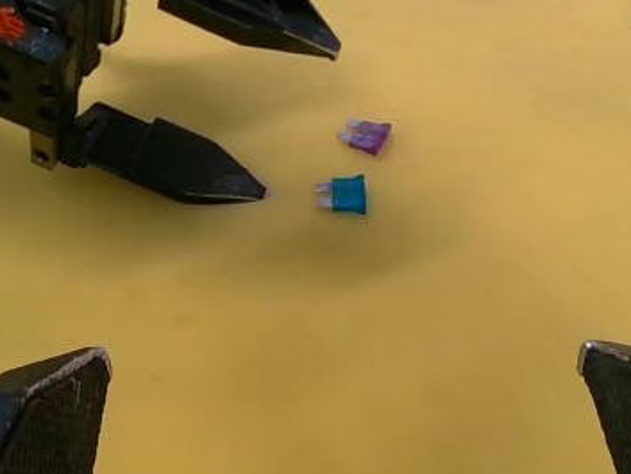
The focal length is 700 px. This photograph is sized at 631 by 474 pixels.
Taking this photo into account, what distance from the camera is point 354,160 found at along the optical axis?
0.890 feet

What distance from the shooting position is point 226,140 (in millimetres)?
268

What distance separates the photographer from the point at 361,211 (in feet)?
0.820

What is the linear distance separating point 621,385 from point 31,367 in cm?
7.8

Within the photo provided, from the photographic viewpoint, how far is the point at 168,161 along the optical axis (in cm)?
24.9

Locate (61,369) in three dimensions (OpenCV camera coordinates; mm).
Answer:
(-31, 16, 85)

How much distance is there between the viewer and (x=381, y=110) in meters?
0.296

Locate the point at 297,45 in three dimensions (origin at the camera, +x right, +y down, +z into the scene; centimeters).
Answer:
(-0.6, -5.7, 22.0)

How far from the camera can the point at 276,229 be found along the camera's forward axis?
239 millimetres

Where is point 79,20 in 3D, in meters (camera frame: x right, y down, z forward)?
(-0.068, -0.062, 0.207)

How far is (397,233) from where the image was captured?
0.805ft

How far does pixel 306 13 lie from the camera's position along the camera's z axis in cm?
22.0

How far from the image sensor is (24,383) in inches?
2.96
